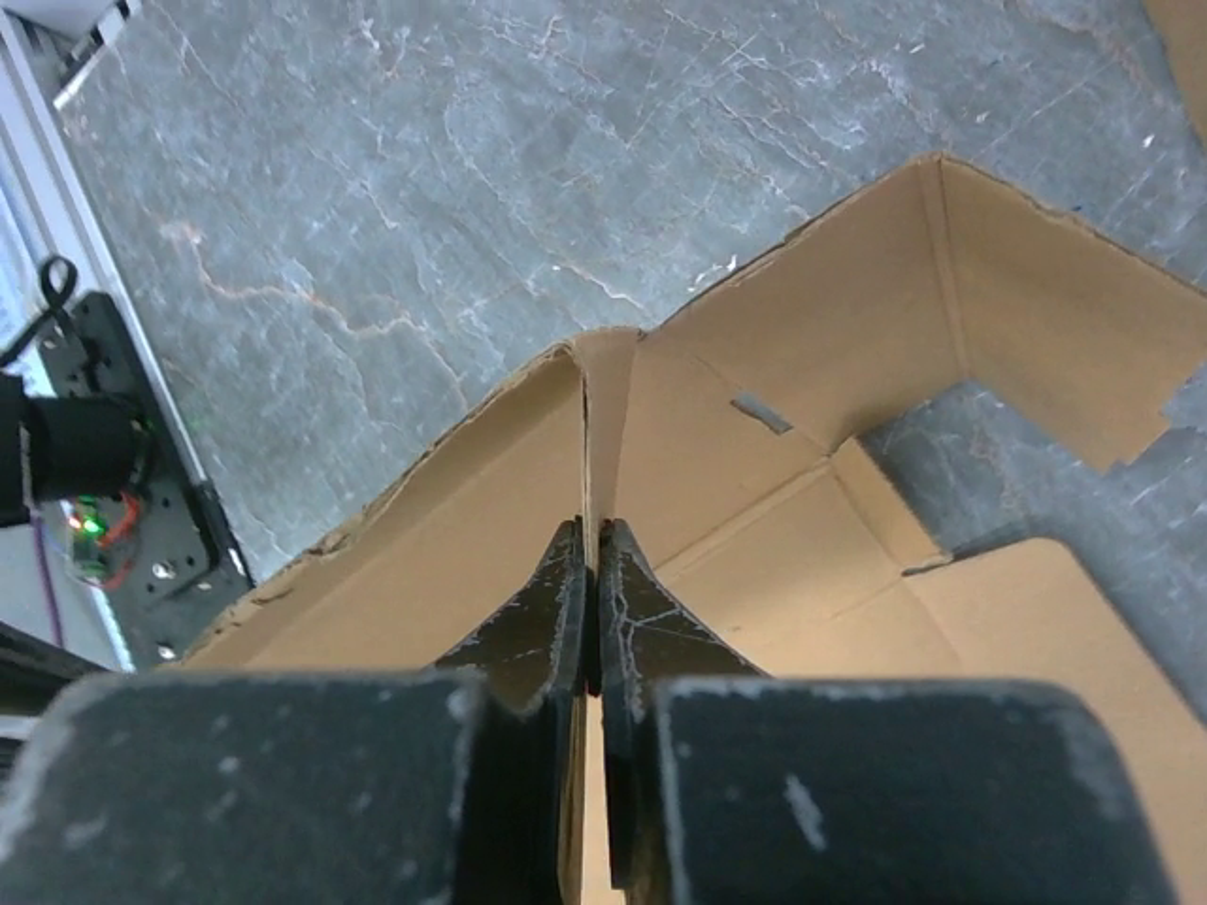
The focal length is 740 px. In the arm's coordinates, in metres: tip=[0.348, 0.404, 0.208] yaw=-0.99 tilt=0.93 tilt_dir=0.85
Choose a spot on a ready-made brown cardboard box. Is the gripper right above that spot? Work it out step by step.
Ready-made brown cardboard box: pixel (794, 585)
Where the gripper would land: (733, 494)
Offset right in the picture: about 0.024 m
Offset up in the picture: about -0.041 m
Picture right, in the arm's axes = (cos(yaw), sin(yaw)) = (cos(-0.99), sin(-0.99)) = (0.549, -0.836)
Picture up, in the arm's axes = (-sin(yaw), cos(yaw)) = (0.836, 0.549)
Move = offset right * picture right + offset up * picture up = 0.024 * (0.549, -0.836) + (-0.041) * (0.836, 0.549) = (-0.021, -0.043) m
New position = tip + move = (0.348, 0.404) + (-0.021, -0.043) = (0.327, 0.361) m
Distance to move = sqrt((-0.021)^2 + (-0.043)^2) = 0.048 m
Lined up (within 0.02 m)? 0.048 >= 0.02, so no
